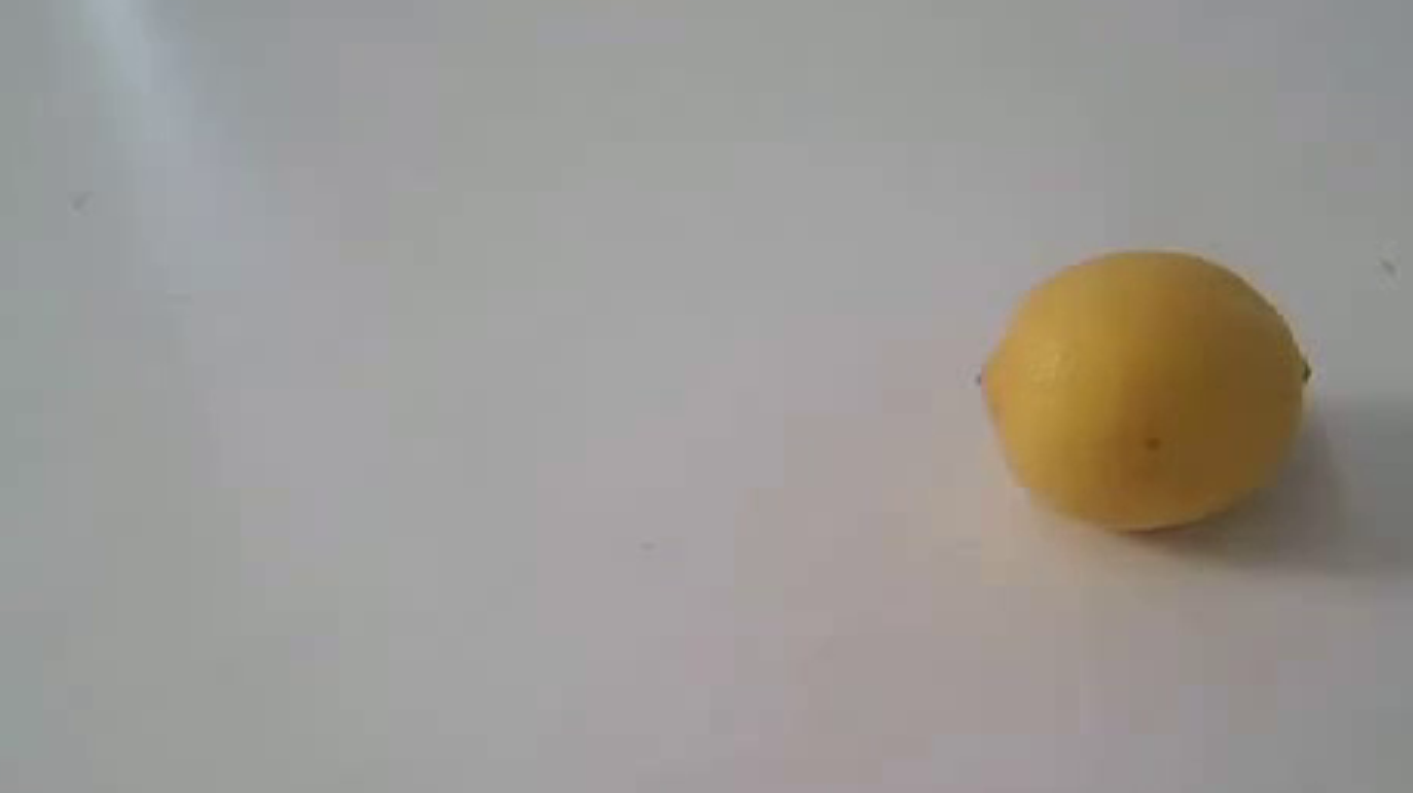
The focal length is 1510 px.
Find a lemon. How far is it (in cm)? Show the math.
Location: (1143, 393)
Edge pixels: (999, 445), (1294, 335)
Size in pixels = √((1294 - 999)² + (445 - 335)²) = 315 px
True size ≈ 6.0 cm
Distance = focal length × true size / size in pixels = 1510 × 6.0 / 315 = 28.8 cm
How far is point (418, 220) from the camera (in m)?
0.422
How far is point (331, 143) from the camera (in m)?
0.456
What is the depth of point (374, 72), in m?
0.488
